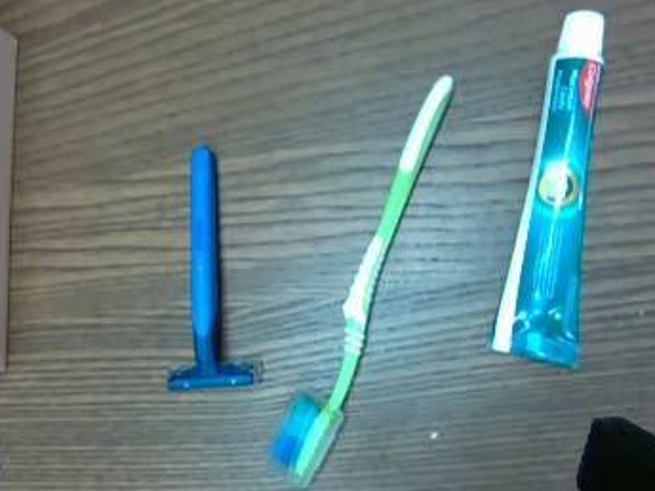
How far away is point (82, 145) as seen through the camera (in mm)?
317

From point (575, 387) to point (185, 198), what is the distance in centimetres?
19.3

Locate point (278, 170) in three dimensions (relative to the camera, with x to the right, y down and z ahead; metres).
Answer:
(-0.024, -0.036, 0.296)

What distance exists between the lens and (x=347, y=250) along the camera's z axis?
0.284 m

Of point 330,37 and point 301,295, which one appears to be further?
point 330,37

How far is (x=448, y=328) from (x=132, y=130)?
185mm

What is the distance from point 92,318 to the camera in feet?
0.979

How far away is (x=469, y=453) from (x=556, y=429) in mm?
36

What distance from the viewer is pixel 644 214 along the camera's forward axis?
0.266 meters

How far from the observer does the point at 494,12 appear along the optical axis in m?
0.292

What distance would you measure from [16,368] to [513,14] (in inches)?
11.65

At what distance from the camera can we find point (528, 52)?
286 mm

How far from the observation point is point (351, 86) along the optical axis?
298mm

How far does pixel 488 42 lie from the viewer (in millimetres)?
290

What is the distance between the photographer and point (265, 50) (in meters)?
0.309

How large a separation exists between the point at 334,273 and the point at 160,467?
119 millimetres

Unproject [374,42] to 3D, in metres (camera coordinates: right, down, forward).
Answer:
(0.022, -0.098, 0.300)

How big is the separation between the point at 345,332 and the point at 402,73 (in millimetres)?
124

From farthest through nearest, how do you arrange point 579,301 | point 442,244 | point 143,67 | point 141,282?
point 143,67 → point 141,282 → point 442,244 → point 579,301

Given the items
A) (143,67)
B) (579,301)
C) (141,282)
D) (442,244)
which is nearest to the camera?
(579,301)

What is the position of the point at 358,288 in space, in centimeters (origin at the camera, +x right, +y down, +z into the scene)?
(1.3, 1.8, 26.8)

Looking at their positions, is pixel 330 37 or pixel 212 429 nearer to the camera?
pixel 212 429

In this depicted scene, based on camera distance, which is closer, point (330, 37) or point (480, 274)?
point (480, 274)
